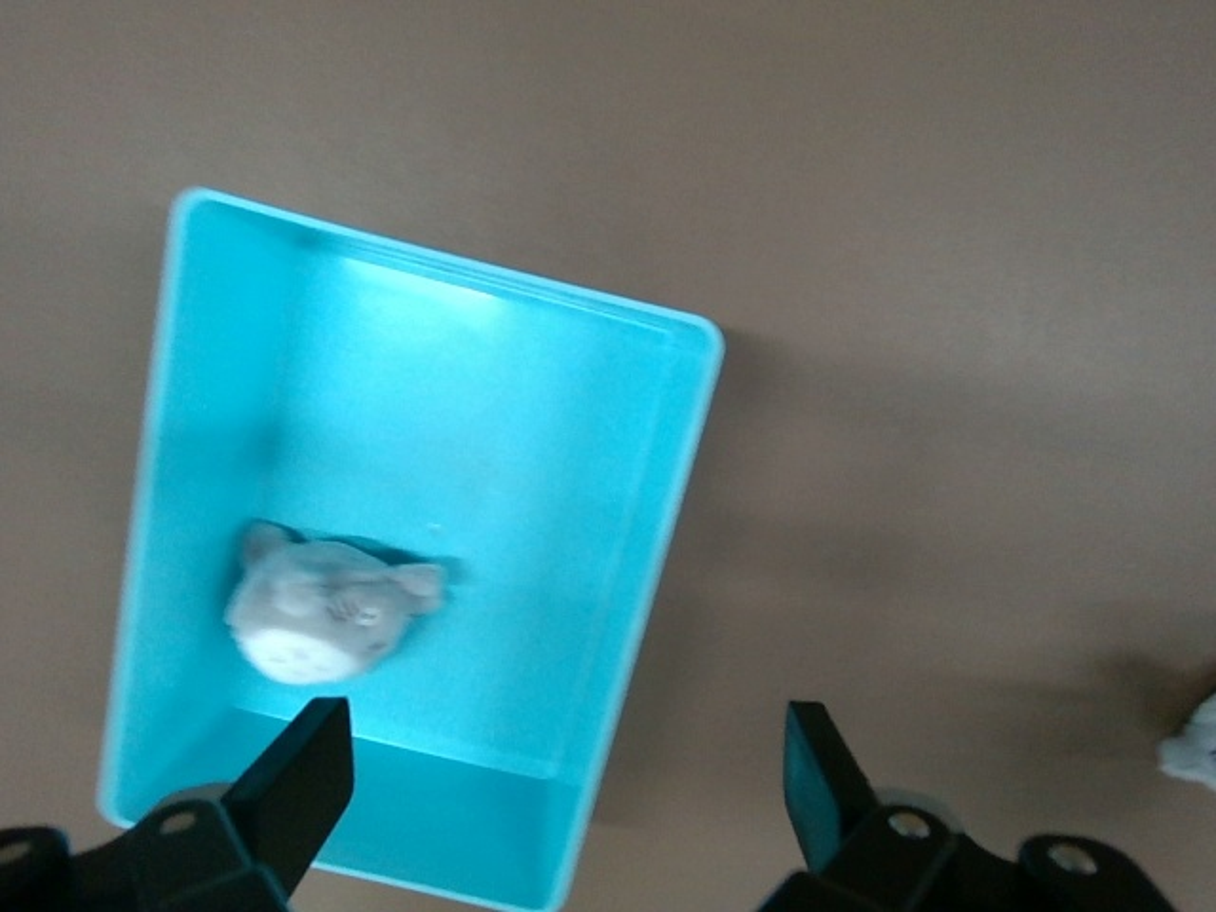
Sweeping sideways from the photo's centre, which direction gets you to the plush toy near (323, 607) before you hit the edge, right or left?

left

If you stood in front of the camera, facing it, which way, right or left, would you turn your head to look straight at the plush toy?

right

